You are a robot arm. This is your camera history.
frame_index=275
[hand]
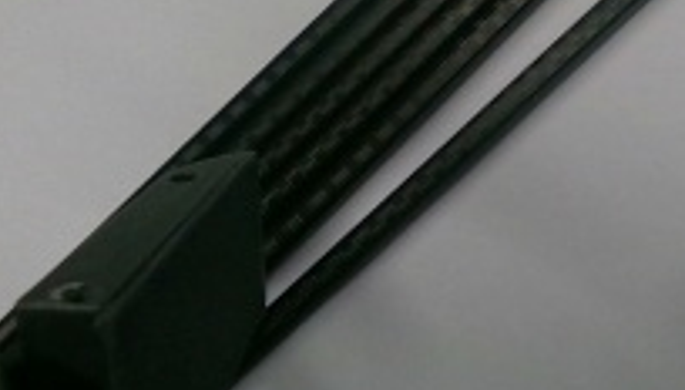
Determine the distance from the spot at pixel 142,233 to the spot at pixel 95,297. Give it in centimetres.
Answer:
Looks like 1.1 cm.
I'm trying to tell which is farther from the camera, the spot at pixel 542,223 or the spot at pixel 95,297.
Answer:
The spot at pixel 542,223 is the farther one.
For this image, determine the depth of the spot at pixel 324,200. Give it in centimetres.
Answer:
Estimated at 11.8 cm.
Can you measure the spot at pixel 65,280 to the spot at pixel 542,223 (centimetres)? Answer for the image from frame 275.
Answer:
Straight line: 6.9 cm.
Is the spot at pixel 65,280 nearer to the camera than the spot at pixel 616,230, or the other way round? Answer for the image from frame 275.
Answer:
The spot at pixel 65,280 is in front.
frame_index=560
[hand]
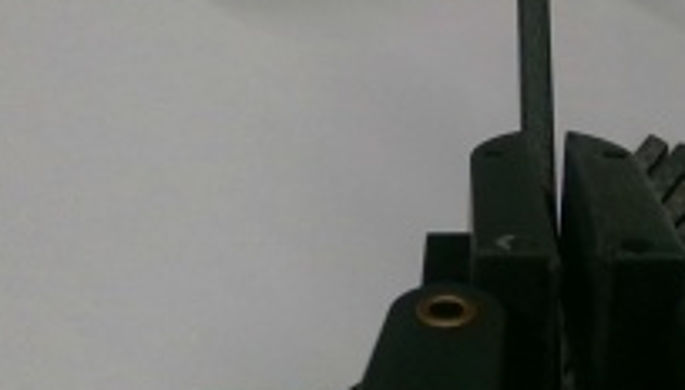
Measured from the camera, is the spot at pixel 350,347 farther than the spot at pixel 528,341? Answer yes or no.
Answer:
yes
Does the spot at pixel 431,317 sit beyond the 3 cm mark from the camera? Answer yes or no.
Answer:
yes
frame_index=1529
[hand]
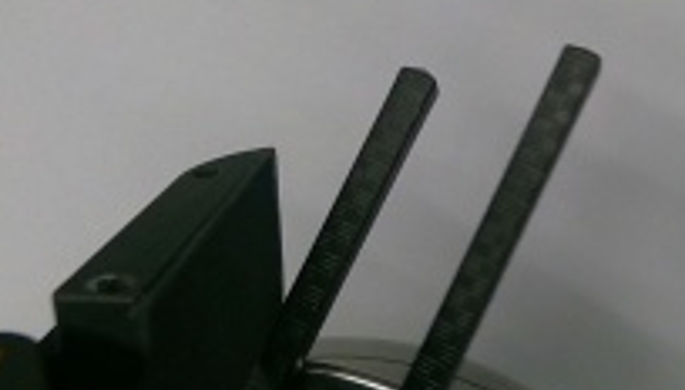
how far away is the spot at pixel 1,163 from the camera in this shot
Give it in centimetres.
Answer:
It's roughly 19.7 cm from the lens.
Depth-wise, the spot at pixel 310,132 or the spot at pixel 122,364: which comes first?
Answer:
It looks like the spot at pixel 122,364 is nearer.
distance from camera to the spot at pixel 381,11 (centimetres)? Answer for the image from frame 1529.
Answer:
Approximately 18.5 cm.
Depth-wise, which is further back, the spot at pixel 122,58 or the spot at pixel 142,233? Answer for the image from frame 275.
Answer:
the spot at pixel 122,58
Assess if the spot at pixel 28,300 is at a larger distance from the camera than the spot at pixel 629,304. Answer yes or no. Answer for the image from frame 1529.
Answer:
yes
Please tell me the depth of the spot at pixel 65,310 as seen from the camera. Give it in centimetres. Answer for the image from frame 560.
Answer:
Estimated at 20.6 cm.
